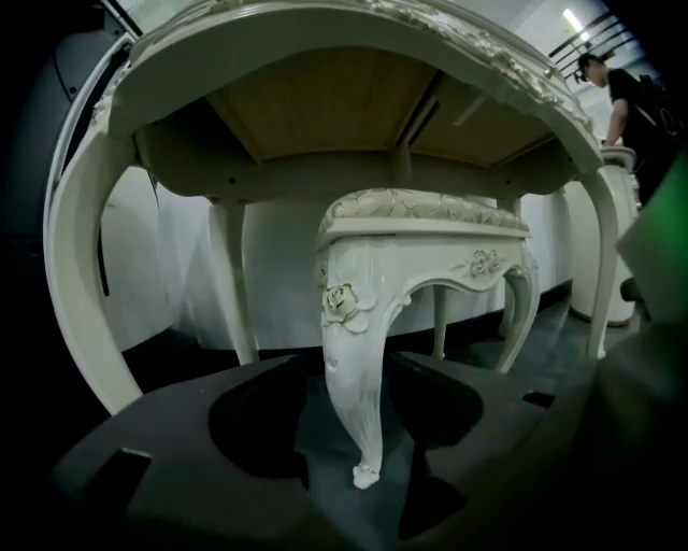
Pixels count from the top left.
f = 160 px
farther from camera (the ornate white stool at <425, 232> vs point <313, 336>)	Point <313, 336>.
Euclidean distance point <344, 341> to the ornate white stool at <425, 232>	4 in.
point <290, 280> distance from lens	18 in.
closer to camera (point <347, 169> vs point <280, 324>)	Point <347, 169>.
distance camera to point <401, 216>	5 in.
